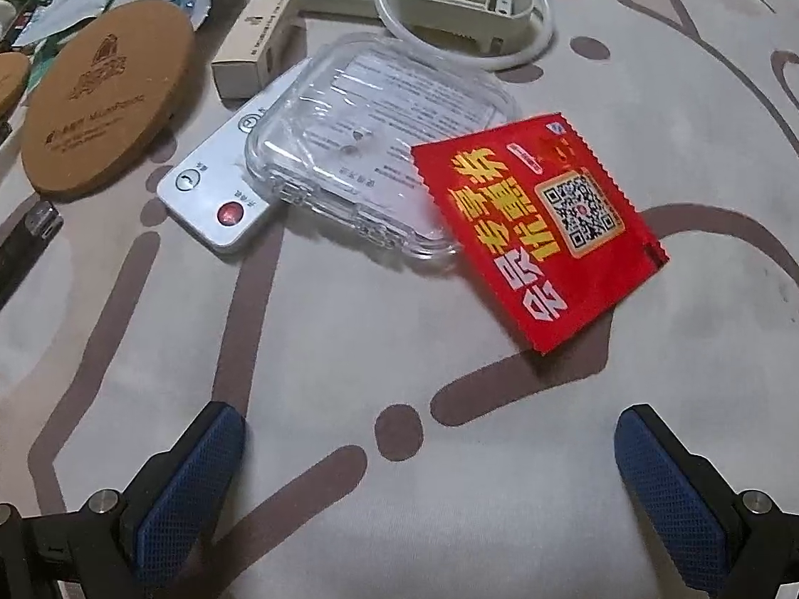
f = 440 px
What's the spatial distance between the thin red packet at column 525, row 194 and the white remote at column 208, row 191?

Approx. 3.8 in.

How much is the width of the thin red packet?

Approx. 2.5 in.

